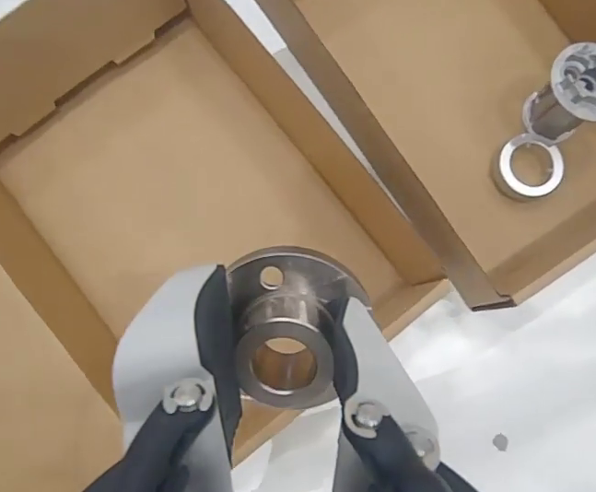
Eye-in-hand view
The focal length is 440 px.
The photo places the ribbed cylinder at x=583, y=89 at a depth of 335 mm.
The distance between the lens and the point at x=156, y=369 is 100 mm.
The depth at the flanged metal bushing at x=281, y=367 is 146 mm.
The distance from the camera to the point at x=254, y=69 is 337 mm.
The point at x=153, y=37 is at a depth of 369 mm.
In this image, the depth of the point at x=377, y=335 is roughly 118 mm.
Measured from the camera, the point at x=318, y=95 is 365 mm away.
